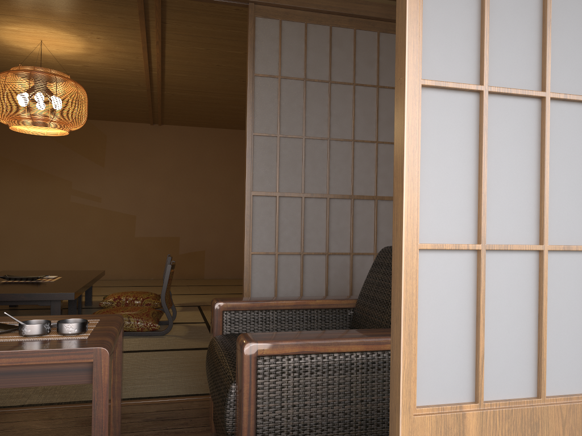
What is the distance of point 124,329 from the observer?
12.4 feet

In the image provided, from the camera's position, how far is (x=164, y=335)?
3858 mm

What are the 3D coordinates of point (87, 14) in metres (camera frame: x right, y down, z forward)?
(-1.61, -1.69, 3.98)

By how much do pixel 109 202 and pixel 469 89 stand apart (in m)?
7.70

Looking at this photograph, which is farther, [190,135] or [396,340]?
[190,135]

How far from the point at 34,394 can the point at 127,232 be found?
5761mm

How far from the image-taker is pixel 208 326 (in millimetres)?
4232

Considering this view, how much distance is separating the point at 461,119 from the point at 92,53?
351cm

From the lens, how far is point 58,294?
11.5ft

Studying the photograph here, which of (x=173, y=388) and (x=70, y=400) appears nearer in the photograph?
(x=70, y=400)

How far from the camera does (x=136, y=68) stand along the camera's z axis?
532 cm

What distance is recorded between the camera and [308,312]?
212 centimetres

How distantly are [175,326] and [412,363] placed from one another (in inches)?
142

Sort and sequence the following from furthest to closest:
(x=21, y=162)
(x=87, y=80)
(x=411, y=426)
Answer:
(x=21, y=162)
(x=87, y=80)
(x=411, y=426)

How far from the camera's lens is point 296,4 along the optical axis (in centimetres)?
251

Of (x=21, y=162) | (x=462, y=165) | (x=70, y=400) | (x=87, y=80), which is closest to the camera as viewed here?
(x=70, y=400)

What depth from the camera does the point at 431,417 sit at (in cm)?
87

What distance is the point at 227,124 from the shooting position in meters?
8.04

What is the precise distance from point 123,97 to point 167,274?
3569 mm

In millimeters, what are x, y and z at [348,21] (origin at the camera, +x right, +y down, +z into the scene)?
(297, -1076, 2618)

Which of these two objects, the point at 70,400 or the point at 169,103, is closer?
the point at 70,400

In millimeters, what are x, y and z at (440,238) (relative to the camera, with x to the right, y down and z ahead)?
(1057, 71, 3557)

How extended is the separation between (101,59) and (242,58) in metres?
1.43
